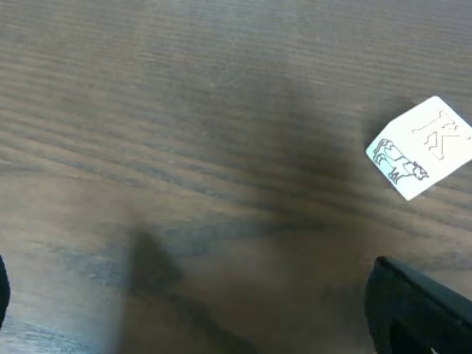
the pale cube near column 427, row 146 separation from fingertips = 13.1 cm
